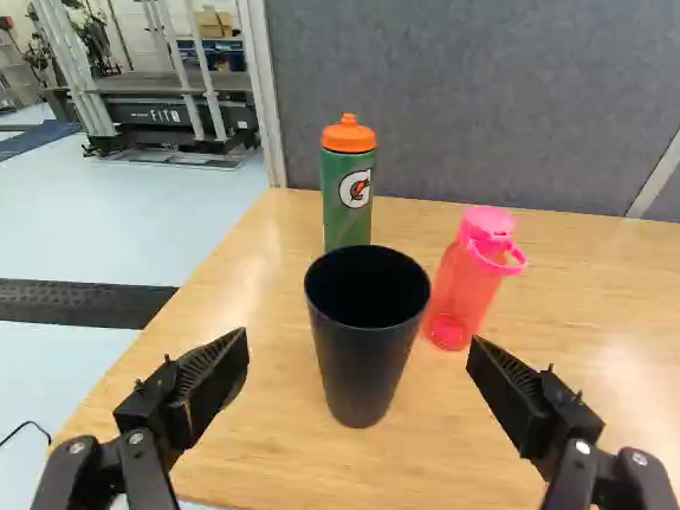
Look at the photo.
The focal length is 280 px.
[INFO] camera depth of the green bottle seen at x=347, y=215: 40.6 cm
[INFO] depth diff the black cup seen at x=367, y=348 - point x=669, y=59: -29.5 cm
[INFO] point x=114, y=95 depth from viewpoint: 255.7 cm
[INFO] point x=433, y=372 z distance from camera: 31.9 cm
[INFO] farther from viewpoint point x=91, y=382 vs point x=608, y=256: point x=91, y=382
